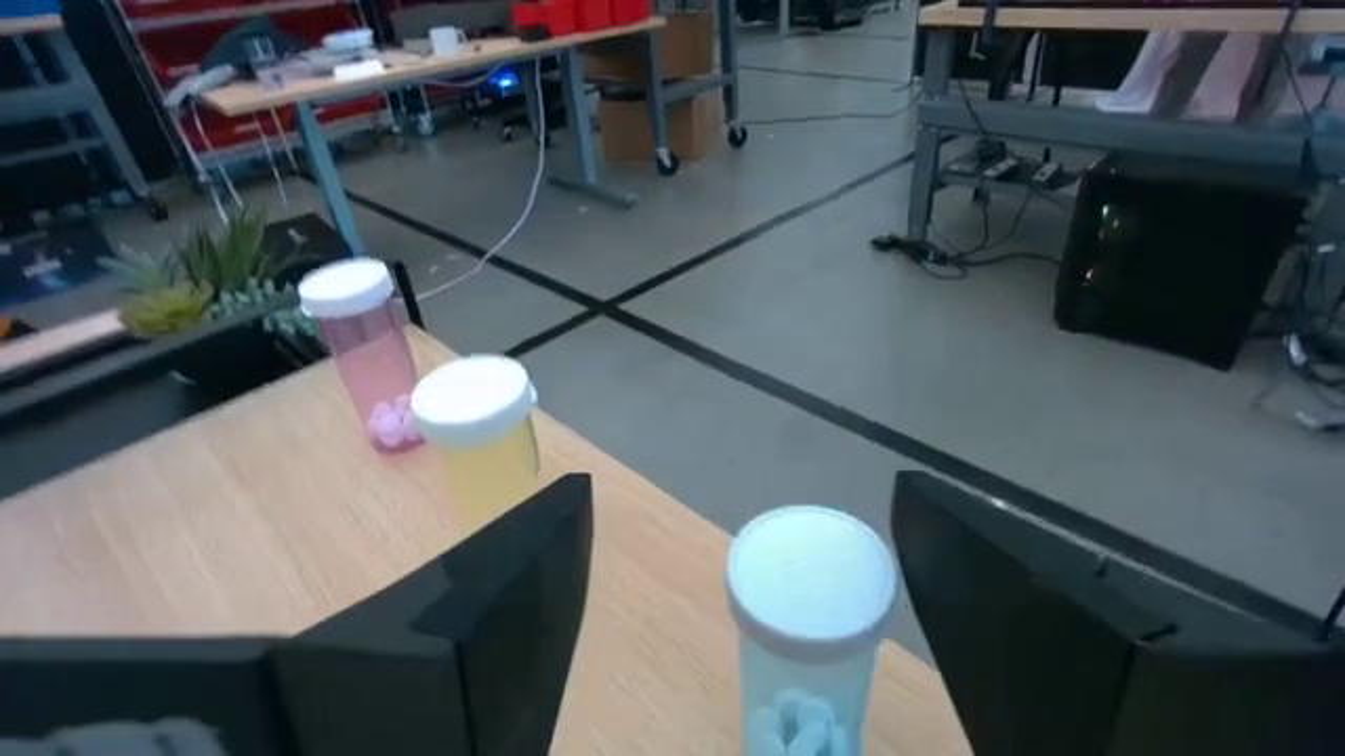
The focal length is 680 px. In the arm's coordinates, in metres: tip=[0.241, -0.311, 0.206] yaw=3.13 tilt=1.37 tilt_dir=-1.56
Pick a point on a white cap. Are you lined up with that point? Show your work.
White cap: pixel (810, 559)
Spot straight below the gripper: (741, 529)
Error right in the image ≈ 0.009 m
Error up in the image ≈ -0.009 m
Image right, in the arm's axes = (cos(yaw), sin(yaw)) = (cos(3.13), sin(3.13)) = (-1.000, 0.012)
Image up, in the arm's axes = (-sin(yaw), cos(yaw)) = (-0.012, -1.000)
Move = error right × image right + error up × image up = 0.009 × (-1.000, 0.012) + (-0.009) × (-0.012, -1.000) = (-0.009, 0.009) m
New position = tip + move = (0.241, -0.311) + (-0.009, 0.009) = (0.232, -0.302) m
Distance to move = √((-0.009)² + 0.009²) = 0.013 m
Lined up (within 0.02 m)? 0.013 < 0.02, so yes
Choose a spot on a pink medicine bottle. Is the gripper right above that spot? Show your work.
Pink medicine bottle: pixel (352, 307)
Spot straight below the gripper: (741, 529)
Error right in the image ≈ -0.109 m
Error up in the image ≈ 0.100 m
Image right, in the arm's axes = (cos(yaw), sin(yaw)) = (cos(3.13), sin(3.13)) = (-1.000, 0.012)
Image up, in the arm's axes = (-sin(yaw), cos(yaw)) = (-0.012, -1.000)
Move = error right × image right + error up × image up = -0.109 × (-1.000, 0.012) + 0.100 × (-0.012, -1.000) = (0.108, -0.101) m
New position = tip + move = (0.241, -0.311) + (0.108, -0.101) = (0.349, -0.412) m
Distance to move = √(0.108² + (-0.101)²) = 0.148 m
Lined up (within 0.02 m)? 0.148 ≥ 0.02, so no
